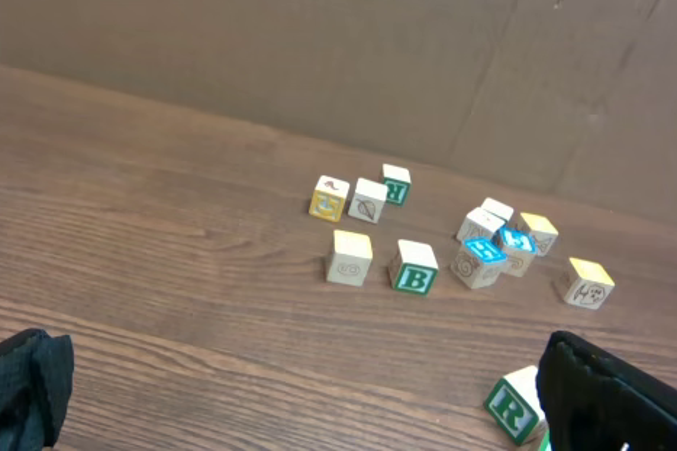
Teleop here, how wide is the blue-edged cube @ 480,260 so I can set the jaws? about 0.037 m
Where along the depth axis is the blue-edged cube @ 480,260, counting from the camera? about 0.405 m
